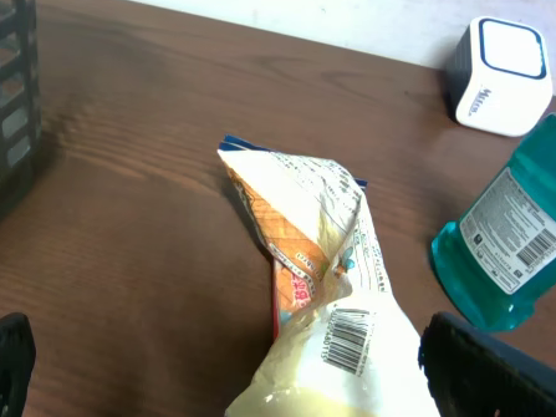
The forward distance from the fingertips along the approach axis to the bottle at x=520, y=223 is 134 mm.
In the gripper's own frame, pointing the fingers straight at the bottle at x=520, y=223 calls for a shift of 175 mm to the right and 47 mm down.
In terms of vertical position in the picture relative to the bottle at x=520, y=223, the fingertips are further down.
